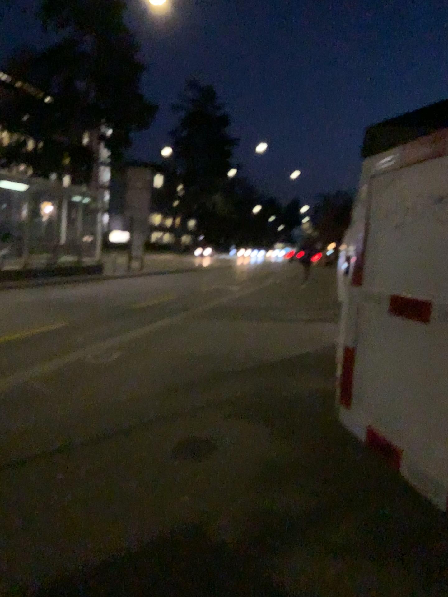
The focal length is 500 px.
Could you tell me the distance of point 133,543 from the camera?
2.27 metres

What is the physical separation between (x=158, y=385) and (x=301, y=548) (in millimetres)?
2713

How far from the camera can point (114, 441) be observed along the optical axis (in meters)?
3.42

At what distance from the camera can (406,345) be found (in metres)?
3.17

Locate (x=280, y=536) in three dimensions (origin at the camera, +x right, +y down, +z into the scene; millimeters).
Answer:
(272, 1169, 2400)

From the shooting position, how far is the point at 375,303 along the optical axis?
3.62 m

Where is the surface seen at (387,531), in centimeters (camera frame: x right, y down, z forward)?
(82, 120, 251)

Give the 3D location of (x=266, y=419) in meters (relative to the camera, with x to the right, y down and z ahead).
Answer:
(0.35, 1.04, 4.06)

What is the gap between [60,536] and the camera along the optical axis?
228cm

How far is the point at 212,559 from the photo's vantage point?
219cm

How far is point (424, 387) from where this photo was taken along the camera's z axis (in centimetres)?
294

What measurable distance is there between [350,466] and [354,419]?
687 millimetres

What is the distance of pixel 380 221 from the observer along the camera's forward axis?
3.62 metres

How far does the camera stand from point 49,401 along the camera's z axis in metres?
4.15

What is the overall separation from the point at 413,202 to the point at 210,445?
2099 millimetres

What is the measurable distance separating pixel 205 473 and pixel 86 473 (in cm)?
70

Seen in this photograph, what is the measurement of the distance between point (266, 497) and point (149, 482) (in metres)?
0.66
